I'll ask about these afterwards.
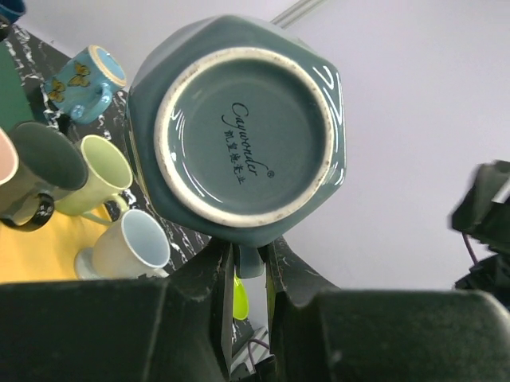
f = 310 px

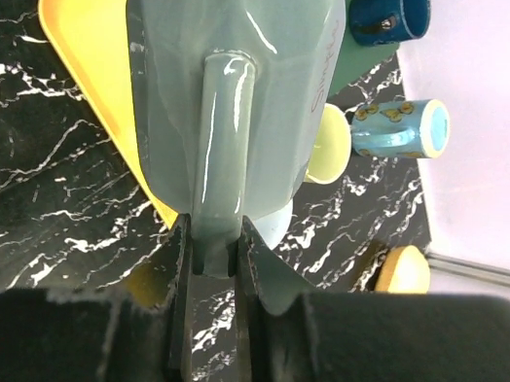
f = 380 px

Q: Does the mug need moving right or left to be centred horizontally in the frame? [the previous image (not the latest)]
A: Right
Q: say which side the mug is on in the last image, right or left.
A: Right
